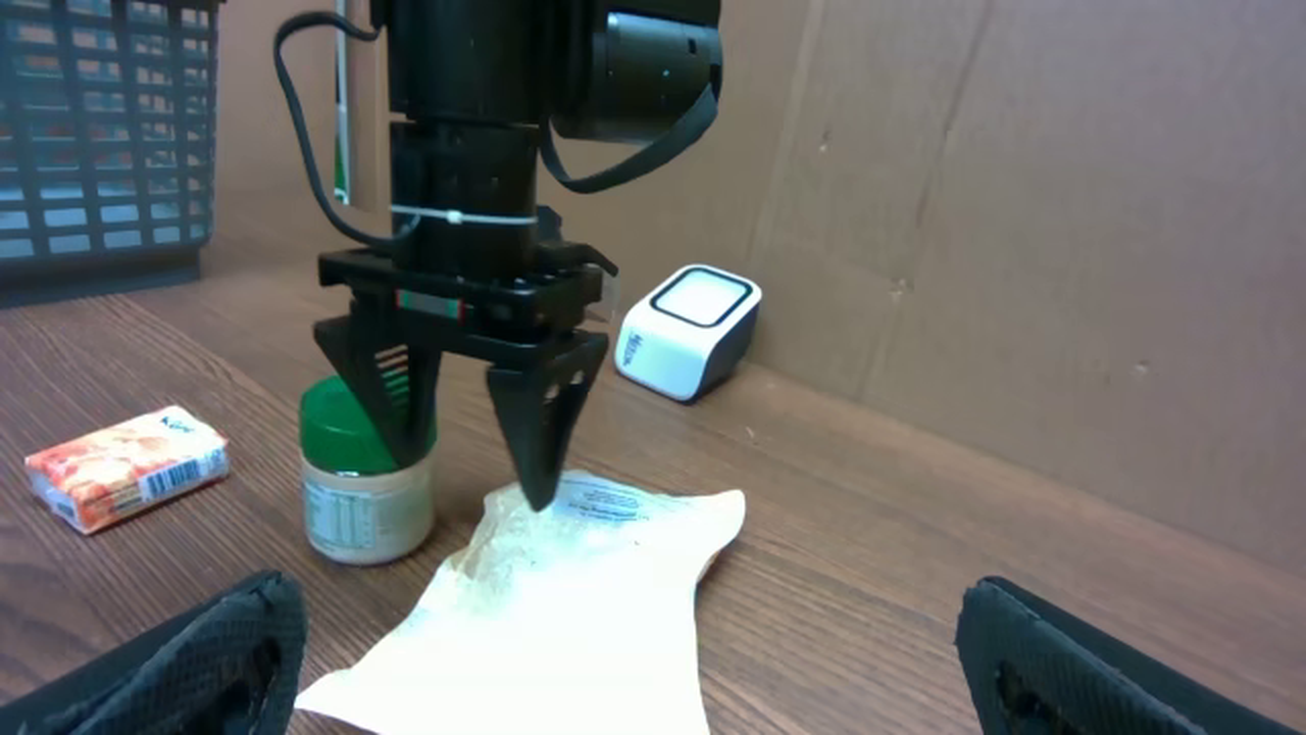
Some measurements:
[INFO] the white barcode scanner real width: 11.0 cm
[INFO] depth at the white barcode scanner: 57.5 cm
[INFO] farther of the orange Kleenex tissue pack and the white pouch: The orange Kleenex tissue pack
